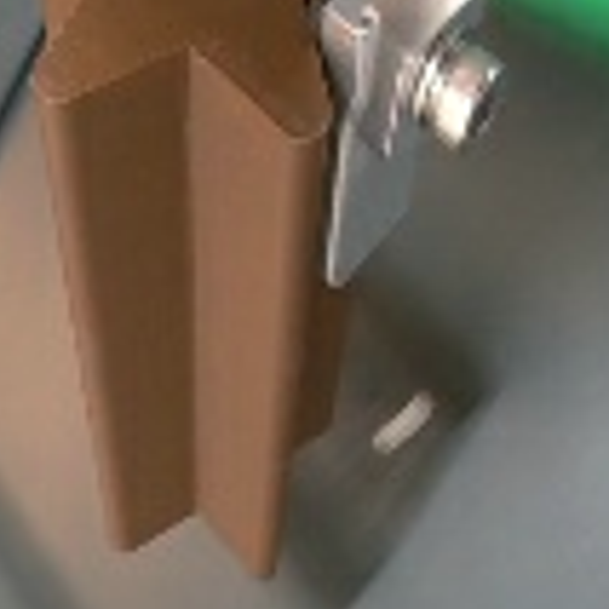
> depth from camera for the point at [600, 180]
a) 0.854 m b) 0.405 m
b
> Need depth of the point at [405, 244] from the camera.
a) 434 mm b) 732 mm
a
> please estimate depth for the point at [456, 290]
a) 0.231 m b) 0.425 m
b
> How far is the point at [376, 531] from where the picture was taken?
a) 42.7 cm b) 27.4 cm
a
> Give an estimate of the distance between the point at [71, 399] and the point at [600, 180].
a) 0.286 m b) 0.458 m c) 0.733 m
a
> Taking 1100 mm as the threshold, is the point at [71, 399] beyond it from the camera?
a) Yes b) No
b
